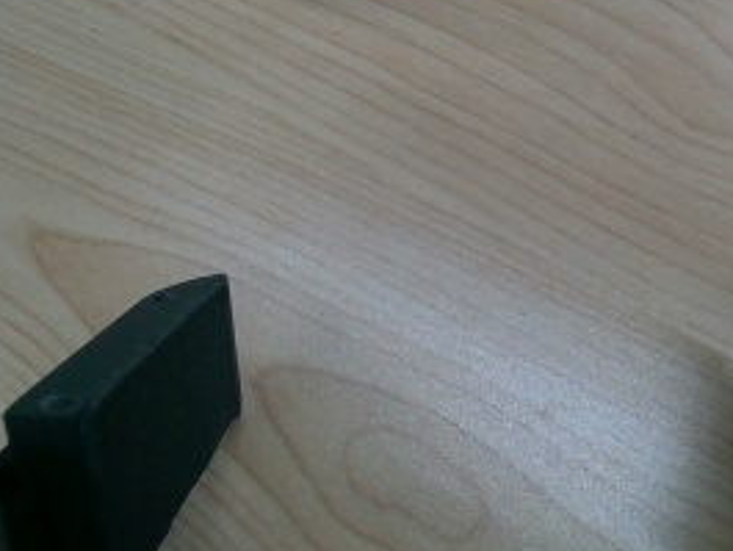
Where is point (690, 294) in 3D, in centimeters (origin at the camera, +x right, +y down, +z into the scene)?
(6.0, 0.4, 10.5)

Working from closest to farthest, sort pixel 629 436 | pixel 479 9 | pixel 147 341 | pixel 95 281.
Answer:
pixel 147 341
pixel 629 436
pixel 95 281
pixel 479 9

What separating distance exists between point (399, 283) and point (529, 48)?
7.0 centimetres

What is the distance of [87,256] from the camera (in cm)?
12.4

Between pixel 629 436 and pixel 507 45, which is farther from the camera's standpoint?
pixel 507 45

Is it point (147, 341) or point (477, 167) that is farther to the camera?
point (477, 167)

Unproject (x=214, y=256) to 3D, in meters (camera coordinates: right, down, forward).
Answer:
(-0.029, -0.004, 0.121)

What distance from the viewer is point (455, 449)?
9.7 centimetres

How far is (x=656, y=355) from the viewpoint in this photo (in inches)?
3.95

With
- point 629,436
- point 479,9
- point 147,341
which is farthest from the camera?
point 479,9

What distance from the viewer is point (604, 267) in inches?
4.32

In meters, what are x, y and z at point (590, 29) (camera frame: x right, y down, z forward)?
(0.055, -0.060, 0.140)

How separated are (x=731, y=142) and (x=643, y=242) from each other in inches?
1.35

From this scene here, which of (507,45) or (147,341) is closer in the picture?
(147,341)

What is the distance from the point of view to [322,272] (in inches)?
4.57

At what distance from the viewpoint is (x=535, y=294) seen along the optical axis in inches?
4.28

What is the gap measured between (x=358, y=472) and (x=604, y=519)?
0.129 feet

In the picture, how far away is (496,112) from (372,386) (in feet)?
0.221

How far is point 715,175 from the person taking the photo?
0.382 feet

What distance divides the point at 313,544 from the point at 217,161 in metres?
0.079

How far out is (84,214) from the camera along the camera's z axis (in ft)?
0.423

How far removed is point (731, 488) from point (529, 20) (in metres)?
0.113

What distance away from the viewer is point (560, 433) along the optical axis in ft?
0.316
